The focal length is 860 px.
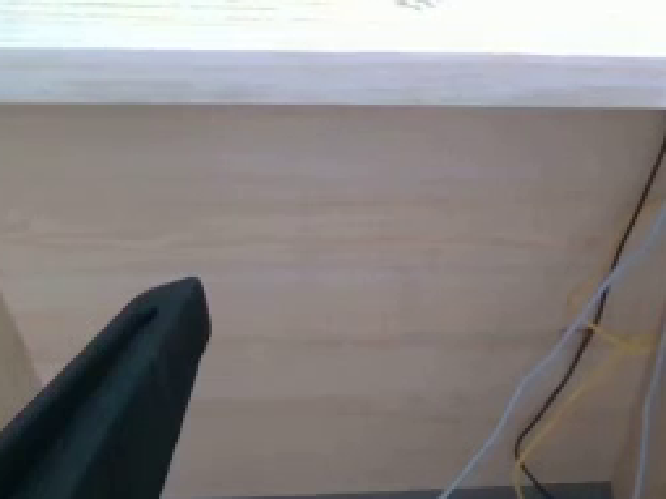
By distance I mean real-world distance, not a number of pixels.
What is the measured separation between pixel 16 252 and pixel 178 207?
179 mm

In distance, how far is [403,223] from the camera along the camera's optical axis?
906 mm

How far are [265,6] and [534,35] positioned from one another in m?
0.074

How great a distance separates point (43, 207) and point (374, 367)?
1.319 ft

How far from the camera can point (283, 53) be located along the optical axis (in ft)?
0.755

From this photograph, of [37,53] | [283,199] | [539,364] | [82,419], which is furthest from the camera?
[539,364]

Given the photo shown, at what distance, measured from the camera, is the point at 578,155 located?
2.754ft

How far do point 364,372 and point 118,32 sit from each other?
84.7 centimetres

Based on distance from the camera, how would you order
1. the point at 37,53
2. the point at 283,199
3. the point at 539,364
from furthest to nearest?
the point at 539,364 > the point at 283,199 > the point at 37,53

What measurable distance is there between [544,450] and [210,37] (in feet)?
3.358

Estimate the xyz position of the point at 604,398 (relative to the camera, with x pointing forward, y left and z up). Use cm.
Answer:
(107.3, -35.3, -19.5)

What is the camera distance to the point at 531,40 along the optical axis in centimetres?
23.0

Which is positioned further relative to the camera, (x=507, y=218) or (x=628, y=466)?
(x=628, y=466)

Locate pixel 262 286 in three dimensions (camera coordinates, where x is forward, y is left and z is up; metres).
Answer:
(0.968, 0.074, -0.043)

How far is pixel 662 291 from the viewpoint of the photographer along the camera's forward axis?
946 mm

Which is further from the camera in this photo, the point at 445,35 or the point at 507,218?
the point at 507,218

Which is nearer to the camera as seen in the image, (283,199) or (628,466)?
(283,199)

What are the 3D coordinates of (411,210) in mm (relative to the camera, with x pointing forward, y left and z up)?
(893, -82, 38)

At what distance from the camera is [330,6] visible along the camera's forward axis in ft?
0.810

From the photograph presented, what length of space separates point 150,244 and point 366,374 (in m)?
0.301

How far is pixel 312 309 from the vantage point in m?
0.989

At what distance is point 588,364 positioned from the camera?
1.031 meters

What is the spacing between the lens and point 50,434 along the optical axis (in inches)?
3.96
